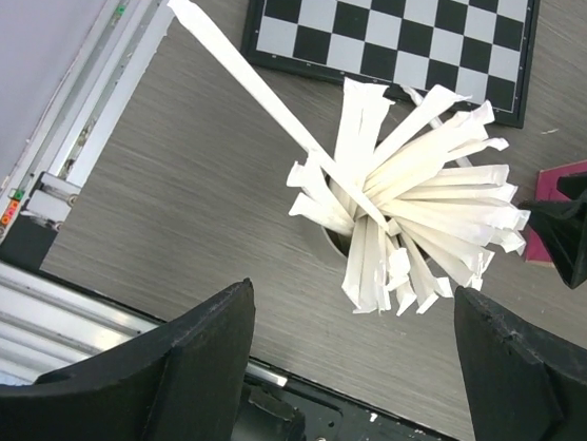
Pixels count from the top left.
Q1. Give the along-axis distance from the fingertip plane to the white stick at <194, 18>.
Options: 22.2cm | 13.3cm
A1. 13.3cm

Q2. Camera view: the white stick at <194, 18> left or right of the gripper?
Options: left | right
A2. left

